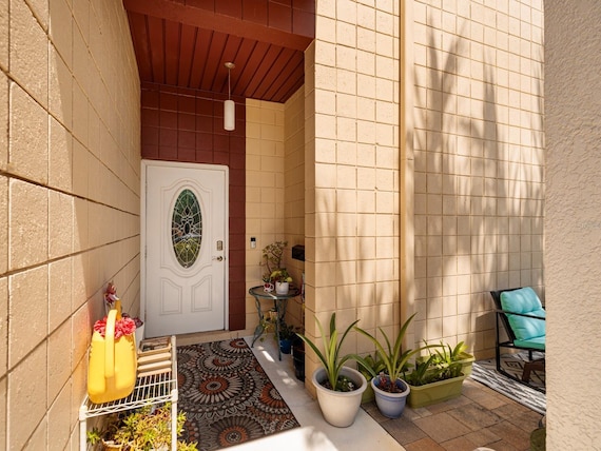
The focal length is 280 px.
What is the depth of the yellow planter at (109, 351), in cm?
95.0
